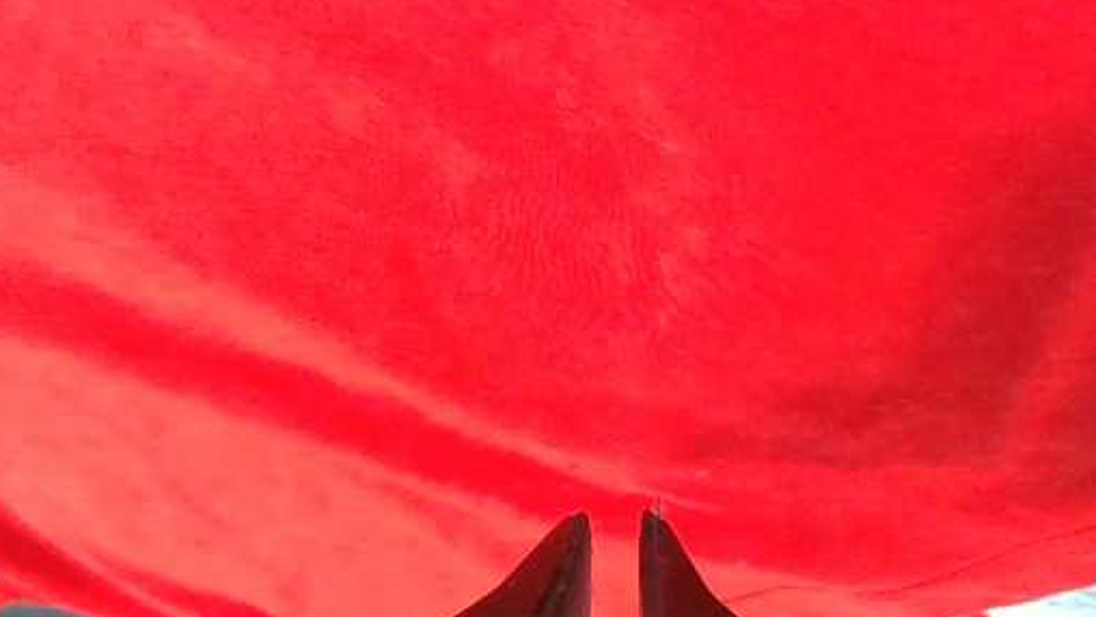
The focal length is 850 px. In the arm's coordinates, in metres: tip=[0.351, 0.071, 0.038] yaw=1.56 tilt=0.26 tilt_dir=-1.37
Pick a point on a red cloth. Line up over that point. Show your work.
Red cloth: pixel (382, 244)
Spot straight below the gripper: (645, 435)
Offset right in the image: about -0.046 m
Offset up in the image: about 0.035 m
Image right, in the arm's axes = (cos(yaw), sin(yaw)) = (cos(1.56), sin(1.56)) = (0.011, 1.000)
Image up, in the arm's axes = (-sin(yaw), cos(yaw)) = (-1.000, 0.011)
Move = offset right * image right + offset up * image up = -0.046 * (0.011, 1.000) + 0.035 * (-1.000, 0.011) = (-0.036, -0.046) m
Target = tip + move = (0.351, 0.071) + (-0.036, -0.046) = (0.315, 0.025) m
Distance to move = sqrt((-0.036)^2 + (-0.046)^2) = 0.058 m
Already lined up (within 0.02 m)? 0.058 >= 0.02, so no
